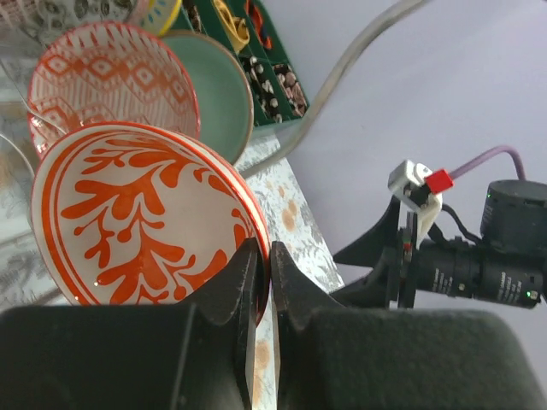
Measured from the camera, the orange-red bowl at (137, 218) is 16.4 cm away.
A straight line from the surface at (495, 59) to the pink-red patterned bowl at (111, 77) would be 57.6 cm long.
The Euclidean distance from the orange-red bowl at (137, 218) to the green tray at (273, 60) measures 53.1 cm.
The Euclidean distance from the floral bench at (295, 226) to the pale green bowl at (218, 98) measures 35.9 cm.
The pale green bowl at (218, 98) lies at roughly 27.0 cm from the camera.
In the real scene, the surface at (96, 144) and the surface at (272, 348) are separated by 35.5 cm, point to point.
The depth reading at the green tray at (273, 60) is 61.1 cm.
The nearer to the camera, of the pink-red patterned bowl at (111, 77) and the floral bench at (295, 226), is the pink-red patterned bowl.
